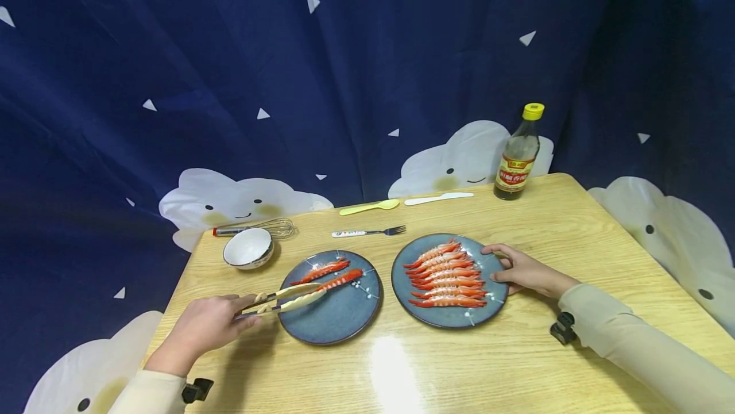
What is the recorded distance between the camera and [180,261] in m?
0.68

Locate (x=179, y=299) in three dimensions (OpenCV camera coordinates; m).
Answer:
(-0.418, 0.232, 0.621)

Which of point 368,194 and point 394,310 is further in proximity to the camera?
point 368,194

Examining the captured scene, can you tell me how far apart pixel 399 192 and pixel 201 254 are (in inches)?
21.38

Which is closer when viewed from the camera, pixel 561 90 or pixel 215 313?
pixel 215 313

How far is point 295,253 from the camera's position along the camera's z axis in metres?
0.67

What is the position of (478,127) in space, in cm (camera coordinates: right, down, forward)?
(23.6, -18.1, 56.8)

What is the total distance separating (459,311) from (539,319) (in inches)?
5.19

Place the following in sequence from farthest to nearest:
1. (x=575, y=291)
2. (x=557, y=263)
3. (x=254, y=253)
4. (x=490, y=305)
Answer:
(x=254, y=253) > (x=557, y=263) > (x=490, y=305) > (x=575, y=291)

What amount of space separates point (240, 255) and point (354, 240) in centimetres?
25.7

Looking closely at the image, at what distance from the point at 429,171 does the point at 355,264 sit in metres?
0.30

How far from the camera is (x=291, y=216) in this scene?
745 mm

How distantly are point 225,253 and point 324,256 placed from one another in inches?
8.83

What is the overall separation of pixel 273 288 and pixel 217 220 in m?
0.29

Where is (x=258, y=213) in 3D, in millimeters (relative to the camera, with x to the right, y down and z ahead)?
(-282, 20, 731)

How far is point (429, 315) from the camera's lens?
49.2cm

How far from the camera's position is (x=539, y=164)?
0.68m

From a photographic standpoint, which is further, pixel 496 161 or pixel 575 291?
pixel 496 161

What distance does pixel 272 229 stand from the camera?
0.69 metres

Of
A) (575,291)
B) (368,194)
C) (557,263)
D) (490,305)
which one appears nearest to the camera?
(575,291)

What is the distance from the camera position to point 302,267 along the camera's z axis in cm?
59.0

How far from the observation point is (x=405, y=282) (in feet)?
1.77

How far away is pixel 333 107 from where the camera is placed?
19.89 inches
